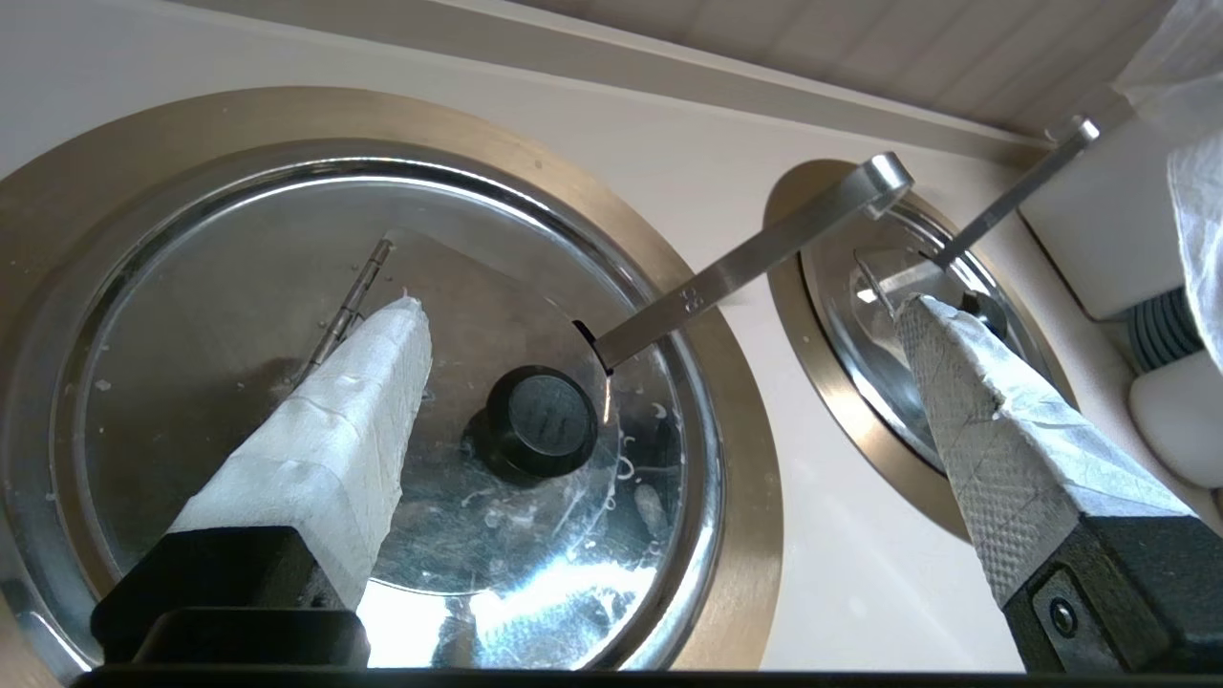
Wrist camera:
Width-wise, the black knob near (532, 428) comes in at 43 mm.
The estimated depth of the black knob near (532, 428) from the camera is 221 mm.
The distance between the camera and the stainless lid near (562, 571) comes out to 221 mm.
